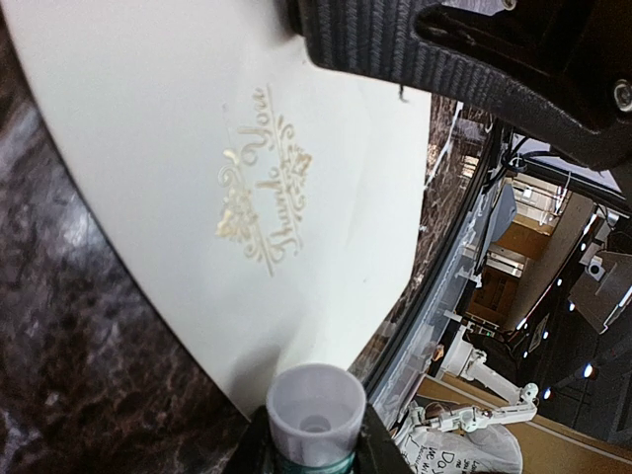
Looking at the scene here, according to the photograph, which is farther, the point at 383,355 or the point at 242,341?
the point at 383,355

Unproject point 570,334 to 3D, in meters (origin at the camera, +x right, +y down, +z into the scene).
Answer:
(3.784, 1.383, 3.731)

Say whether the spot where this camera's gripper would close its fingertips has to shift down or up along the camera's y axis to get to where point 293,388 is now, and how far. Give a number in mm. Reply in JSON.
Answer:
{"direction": "up", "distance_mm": 18}

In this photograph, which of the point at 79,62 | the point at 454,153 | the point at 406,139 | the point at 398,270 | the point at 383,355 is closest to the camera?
the point at 79,62

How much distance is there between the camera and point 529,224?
4781 millimetres

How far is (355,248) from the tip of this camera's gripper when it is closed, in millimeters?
53

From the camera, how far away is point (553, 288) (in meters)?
4.38

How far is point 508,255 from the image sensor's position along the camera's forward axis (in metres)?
5.06

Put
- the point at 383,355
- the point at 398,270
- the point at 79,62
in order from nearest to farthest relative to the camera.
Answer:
1. the point at 79,62
2. the point at 398,270
3. the point at 383,355

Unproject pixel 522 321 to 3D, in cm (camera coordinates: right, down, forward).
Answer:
(350.9, 135.5, 465.3)

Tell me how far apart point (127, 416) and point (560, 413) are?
512.4 cm

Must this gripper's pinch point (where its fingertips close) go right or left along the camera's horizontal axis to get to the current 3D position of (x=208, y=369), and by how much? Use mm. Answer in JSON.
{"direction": "left", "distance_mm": 23}

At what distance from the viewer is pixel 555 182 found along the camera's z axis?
0.60 metres

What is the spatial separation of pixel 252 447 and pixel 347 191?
66 millimetres

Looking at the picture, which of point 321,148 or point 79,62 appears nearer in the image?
point 79,62

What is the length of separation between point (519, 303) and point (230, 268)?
6.01 m

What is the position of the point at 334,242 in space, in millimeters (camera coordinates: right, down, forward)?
(7, 1, 87)

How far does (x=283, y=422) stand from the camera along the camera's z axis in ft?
0.22

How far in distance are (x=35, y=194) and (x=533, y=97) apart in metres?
0.08

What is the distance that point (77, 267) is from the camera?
0.04m

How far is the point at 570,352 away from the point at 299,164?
5.38 m

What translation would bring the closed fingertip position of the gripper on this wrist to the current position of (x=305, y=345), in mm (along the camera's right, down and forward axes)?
(-3, -22, 4)

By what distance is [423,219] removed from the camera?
0.542 ft

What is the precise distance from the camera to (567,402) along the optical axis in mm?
3205

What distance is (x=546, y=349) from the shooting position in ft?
13.51

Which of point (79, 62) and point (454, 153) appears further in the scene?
point (454, 153)

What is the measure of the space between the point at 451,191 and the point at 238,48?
0.637 feet
